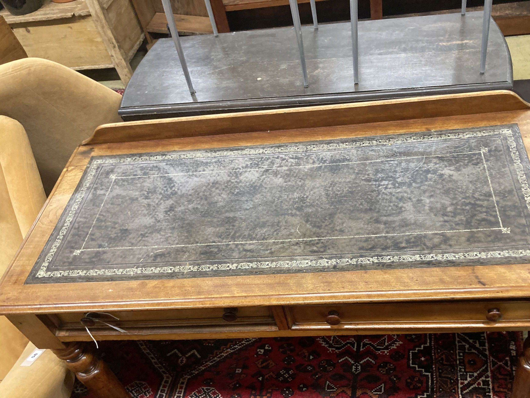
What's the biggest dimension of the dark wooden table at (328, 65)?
1.09 m

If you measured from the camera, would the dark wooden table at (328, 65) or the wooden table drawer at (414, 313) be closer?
The wooden table drawer

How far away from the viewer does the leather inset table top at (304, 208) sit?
1.61 m

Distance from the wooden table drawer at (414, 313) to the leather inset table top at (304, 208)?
0.35 m

